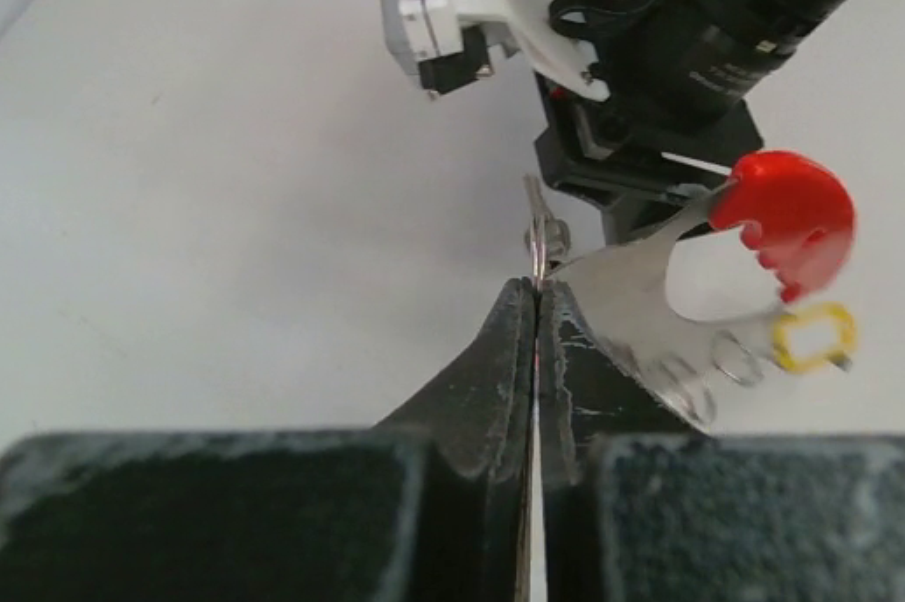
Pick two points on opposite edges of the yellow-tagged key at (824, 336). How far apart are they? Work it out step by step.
Real size ≈ 4.2 cm
Endpoints: (772, 343), (857, 332)
Size in the image = √((857 − 772)² + (343 − 332)²) = 86 px
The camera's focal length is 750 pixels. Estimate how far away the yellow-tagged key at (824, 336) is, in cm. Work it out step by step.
Depth = focal length × real size ÷ size in the image = 750 × 4.2 ÷ 86 = 36.6 cm
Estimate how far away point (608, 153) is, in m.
0.27
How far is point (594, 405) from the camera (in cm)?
8.5
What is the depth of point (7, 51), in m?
0.58
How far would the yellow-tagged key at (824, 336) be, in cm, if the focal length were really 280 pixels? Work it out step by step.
Depth = focal length × real size ÷ size in the image = 280 × 4.2 ÷ 86 = 13.7 cm
